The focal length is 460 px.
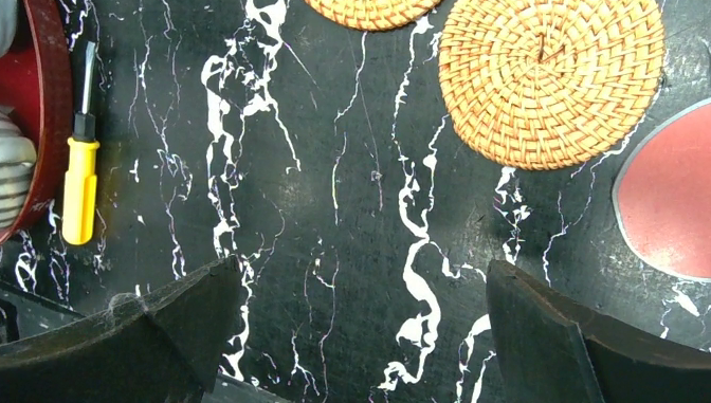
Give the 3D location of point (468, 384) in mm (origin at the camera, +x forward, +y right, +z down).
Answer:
(251, 63, 103)

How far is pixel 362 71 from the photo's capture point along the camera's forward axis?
0.815ft

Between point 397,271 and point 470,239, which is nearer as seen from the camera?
point 470,239

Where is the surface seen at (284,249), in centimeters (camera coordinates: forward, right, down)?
(28.9, -4.4, 3.0)

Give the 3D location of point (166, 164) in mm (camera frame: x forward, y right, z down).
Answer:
(319, -128, -25)

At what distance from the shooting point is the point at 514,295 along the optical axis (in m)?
0.114

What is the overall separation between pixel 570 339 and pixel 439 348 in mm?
183

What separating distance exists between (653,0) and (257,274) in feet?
0.842

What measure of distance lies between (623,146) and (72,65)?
35.9cm

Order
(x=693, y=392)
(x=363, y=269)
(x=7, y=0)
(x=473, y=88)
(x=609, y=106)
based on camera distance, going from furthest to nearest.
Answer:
1. (x=7, y=0)
2. (x=363, y=269)
3. (x=473, y=88)
4. (x=609, y=106)
5. (x=693, y=392)

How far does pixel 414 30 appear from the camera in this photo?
233 millimetres

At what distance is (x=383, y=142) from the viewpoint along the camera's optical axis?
0.819 ft

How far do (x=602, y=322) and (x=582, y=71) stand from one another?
14.6 centimetres

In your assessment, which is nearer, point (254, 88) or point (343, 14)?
point (343, 14)

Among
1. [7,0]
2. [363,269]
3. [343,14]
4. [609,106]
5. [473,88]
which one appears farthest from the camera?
[7,0]

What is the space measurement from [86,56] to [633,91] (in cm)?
34.4

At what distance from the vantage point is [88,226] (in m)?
0.354

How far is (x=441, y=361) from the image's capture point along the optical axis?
25.5cm

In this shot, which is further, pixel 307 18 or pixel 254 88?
pixel 254 88

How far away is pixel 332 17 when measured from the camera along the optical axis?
9.63 inches

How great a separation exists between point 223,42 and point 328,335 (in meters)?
0.190

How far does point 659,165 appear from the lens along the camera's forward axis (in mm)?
194

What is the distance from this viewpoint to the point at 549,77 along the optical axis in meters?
0.203
